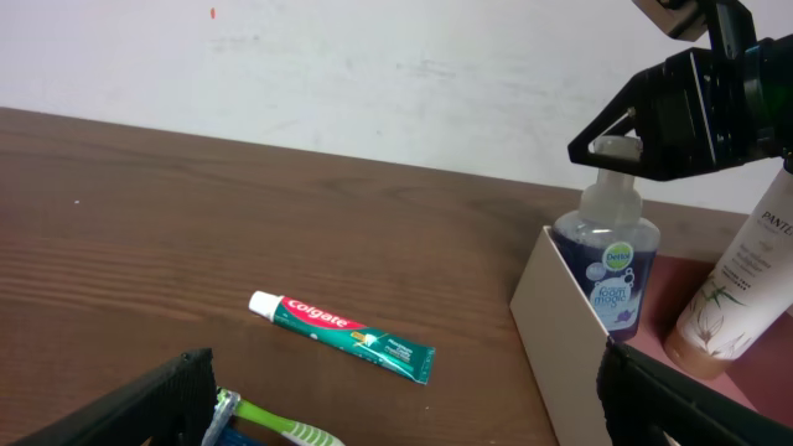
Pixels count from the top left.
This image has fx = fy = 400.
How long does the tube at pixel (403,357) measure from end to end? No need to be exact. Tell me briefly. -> About 0.15 meters, I think.
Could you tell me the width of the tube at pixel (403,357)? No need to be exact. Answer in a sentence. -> I'd estimate 0.02 meters.
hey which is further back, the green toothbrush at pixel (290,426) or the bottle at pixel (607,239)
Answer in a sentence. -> The more distant is the bottle.
